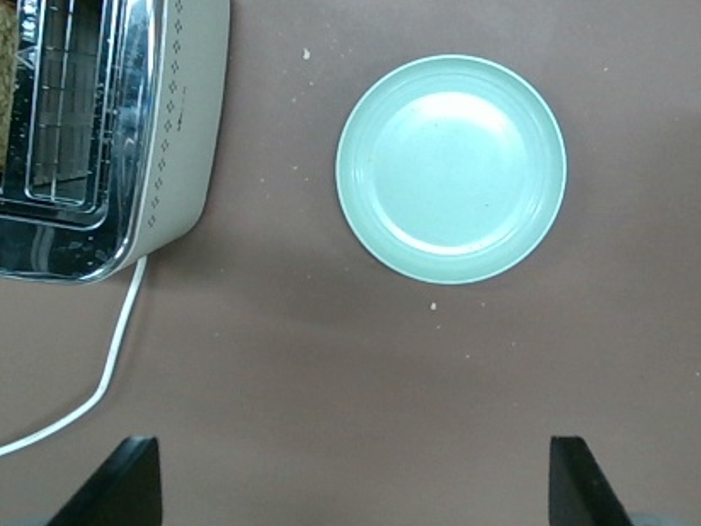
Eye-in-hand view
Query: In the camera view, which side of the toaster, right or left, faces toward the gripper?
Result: right
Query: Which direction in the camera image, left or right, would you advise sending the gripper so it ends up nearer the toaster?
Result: left
